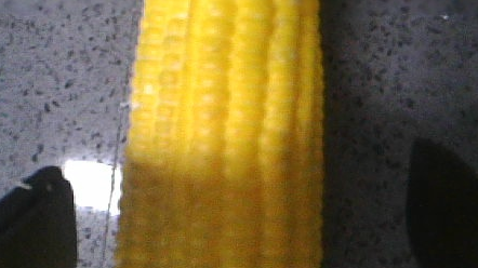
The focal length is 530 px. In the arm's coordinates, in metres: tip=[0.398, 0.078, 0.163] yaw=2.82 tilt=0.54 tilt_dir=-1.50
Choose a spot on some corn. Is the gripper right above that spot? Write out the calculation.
Corn: pixel (220, 249)
Going straight down, the gripper lands at: (248, 201)
Gap right in the image ~ -0.004 m
Gap up in the image ~ -0.009 m
Image right, in the arm's axes = (cos(yaw), sin(yaw)) = (cos(2.82), sin(2.82)) = (-0.949, 0.316)
Image up, in the arm's axes = (-sin(yaw), cos(yaw)) = (-0.316, -0.949)
Move = gap right * image right + gap up * image up = -0.004 * (-0.949, 0.316) + (-0.009) * (-0.316, -0.949) = (0.007, 0.007) m
Goal = tip + move = (0.398, 0.078) + (0.007, 0.007) = (0.405, 0.085) m
Length of the move = sqrt(0.007**2 + 0.007**2) = 0.010 m
Lined up (within 0.02 m)? 0.010 < 0.02, so yes
